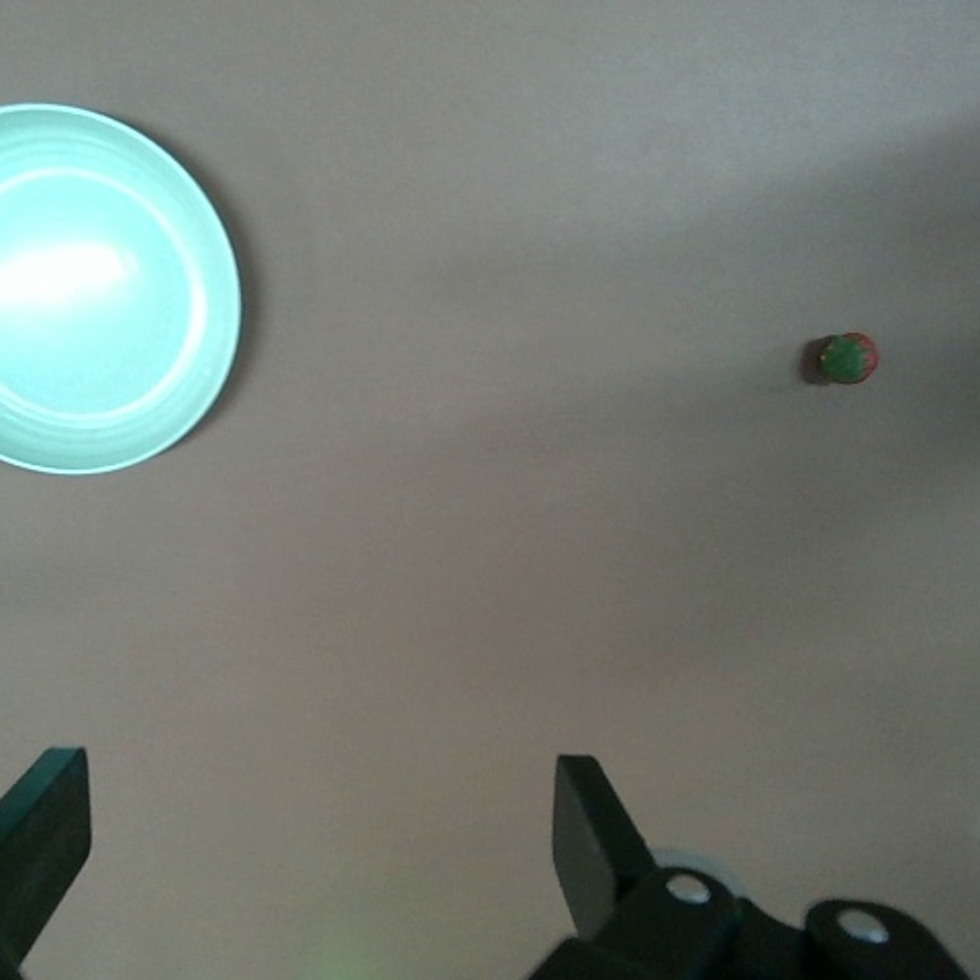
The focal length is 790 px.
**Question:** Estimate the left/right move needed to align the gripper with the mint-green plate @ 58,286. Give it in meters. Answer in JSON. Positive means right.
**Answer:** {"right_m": -0.171}

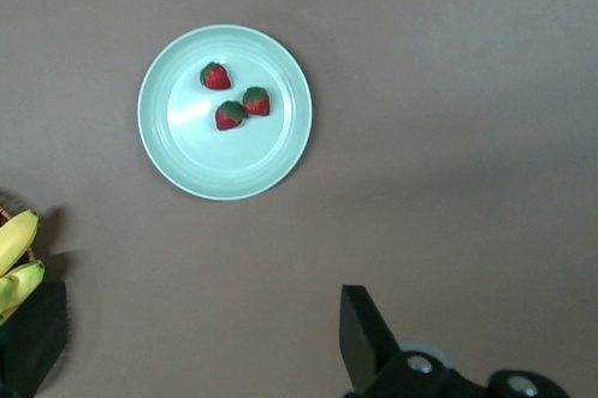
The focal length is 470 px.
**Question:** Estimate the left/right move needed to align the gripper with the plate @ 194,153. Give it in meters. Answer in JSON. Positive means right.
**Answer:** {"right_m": -0.037}

